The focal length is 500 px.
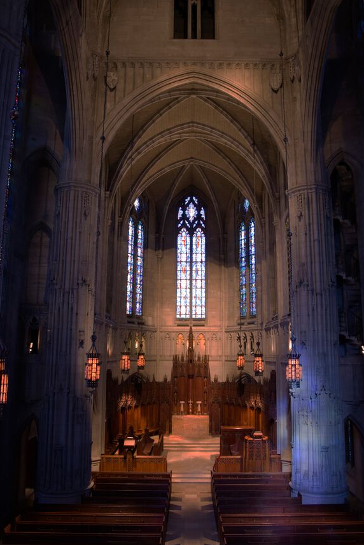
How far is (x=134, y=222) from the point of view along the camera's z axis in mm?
33322

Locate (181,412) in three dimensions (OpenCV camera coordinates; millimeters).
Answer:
(-9, 9164, 32748)

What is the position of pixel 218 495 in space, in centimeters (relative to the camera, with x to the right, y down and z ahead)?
(117, 706, 1590)

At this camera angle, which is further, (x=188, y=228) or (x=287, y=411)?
(x=188, y=228)

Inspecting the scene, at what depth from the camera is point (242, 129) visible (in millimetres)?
24681

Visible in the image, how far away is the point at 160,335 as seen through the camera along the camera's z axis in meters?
34.7

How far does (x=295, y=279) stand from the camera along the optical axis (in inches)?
690

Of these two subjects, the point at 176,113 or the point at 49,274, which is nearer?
the point at 49,274

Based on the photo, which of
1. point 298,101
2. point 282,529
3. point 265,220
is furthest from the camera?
point 265,220

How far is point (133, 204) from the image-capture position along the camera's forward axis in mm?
31446

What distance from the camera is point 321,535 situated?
11.2m

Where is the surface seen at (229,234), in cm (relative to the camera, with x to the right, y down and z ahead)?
(341, -277, 3544)

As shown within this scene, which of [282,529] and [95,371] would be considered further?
[95,371]

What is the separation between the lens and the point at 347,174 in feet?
63.5

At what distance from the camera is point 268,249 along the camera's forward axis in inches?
1120

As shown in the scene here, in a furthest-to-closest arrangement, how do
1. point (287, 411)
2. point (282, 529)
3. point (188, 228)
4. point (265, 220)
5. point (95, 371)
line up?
point (188, 228)
point (265, 220)
point (287, 411)
point (95, 371)
point (282, 529)

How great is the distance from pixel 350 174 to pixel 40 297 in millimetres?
13089

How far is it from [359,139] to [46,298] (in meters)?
13.5

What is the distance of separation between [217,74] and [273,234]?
1066 cm

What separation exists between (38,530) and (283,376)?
14545 millimetres

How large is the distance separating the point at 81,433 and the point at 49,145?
35.1 ft

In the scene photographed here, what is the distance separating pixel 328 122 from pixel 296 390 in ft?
33.8

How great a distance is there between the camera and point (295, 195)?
17807 millimetres
